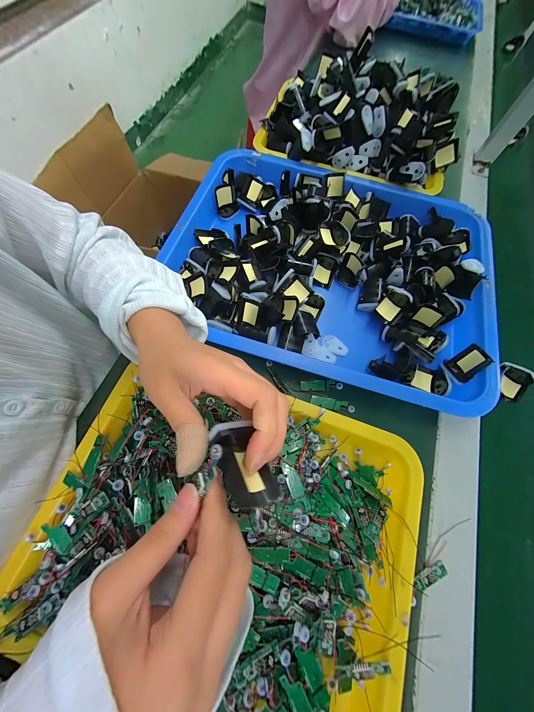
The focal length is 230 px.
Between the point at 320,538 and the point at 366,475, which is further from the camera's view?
the point at 366,475

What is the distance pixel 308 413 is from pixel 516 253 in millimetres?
1245

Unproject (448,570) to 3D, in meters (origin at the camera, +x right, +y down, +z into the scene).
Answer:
(0.179, 0.211, 0.230)

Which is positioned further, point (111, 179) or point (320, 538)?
point (111, 179)

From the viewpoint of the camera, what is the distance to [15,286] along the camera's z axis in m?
0.198

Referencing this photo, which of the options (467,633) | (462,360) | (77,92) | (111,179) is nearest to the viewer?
(467,633)

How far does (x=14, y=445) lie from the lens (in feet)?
0.593

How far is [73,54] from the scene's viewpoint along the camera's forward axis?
1.146m

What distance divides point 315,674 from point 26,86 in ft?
6.277

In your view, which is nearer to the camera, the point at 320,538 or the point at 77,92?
the point at 320,538

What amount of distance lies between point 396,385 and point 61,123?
5.815 feet

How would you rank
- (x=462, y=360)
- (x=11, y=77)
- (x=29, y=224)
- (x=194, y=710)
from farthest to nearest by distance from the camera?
(x=11, y=77) > (x=462, y=360) > (x=29, y=224) > (x=194, y=710)

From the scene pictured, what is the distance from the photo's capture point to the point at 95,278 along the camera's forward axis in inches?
8.75

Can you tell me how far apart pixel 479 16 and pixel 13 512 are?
1355 millimetres

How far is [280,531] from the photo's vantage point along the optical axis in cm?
20.2

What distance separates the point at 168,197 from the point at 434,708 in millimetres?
1348

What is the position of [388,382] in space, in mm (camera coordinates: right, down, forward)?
(134, 29, 257)

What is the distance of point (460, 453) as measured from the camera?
0.890 ft

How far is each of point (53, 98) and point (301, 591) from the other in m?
1.906

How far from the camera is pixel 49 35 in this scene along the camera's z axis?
1.054 m

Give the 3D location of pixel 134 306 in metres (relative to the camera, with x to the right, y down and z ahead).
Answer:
(-0.108, -0.041, 0.190)

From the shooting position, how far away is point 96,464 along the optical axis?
21.7 cm

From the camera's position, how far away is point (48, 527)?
0.661 ft
